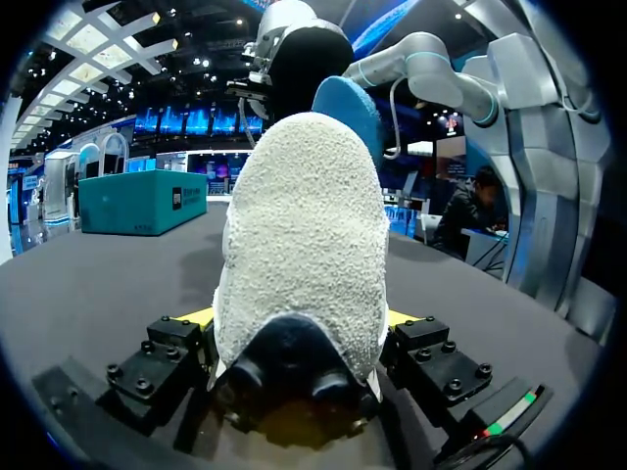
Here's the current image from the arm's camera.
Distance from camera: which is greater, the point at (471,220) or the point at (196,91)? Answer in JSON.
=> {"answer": "point at (196,91)"}
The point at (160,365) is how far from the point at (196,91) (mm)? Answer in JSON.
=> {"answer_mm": 6398}
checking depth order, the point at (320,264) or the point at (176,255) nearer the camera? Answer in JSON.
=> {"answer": "point at (320,264)"}
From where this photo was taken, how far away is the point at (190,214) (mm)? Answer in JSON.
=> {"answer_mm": 540}
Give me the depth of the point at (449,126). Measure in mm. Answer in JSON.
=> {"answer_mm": 3387}
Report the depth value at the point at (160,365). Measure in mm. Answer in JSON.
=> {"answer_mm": 44}
